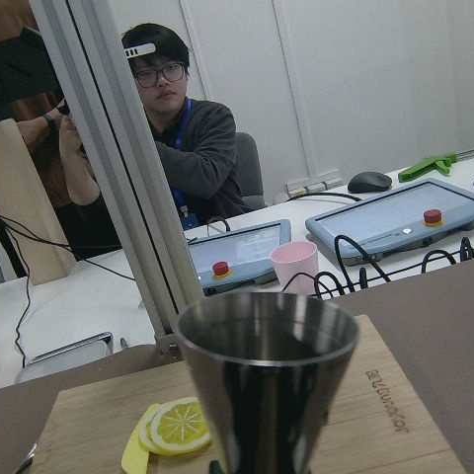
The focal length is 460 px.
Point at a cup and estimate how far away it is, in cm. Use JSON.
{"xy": [294, 257], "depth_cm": 74.8}
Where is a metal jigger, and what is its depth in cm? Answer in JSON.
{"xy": [285, 370], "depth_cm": 9.9}
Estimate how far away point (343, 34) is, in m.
2.22
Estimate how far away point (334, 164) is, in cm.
245.6
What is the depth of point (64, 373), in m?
0.54
